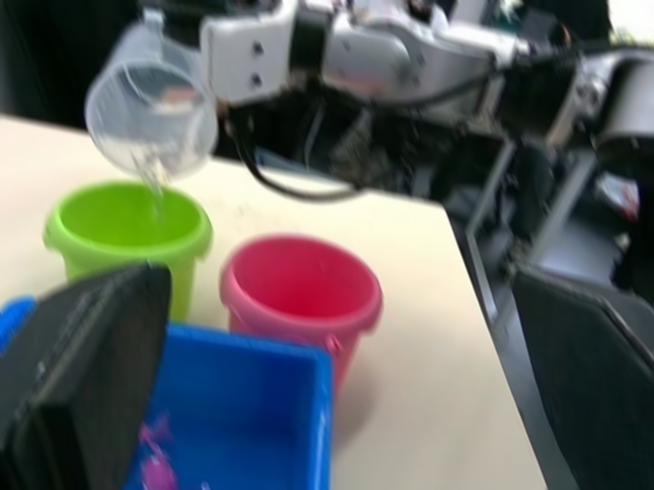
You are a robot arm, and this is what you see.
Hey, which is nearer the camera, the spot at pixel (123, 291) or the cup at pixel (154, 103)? The spot at pixel (123, 291) is nearer the lens.
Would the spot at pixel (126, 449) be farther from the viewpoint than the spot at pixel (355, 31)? no
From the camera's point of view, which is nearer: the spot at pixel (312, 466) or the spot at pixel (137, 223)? It's the spot at pixel (312, 466).
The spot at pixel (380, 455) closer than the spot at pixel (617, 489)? no
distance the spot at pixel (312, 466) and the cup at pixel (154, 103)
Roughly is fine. They're about 25 cm apart.
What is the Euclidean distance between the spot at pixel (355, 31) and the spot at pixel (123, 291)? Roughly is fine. Roughly 27 cm in a straight line.
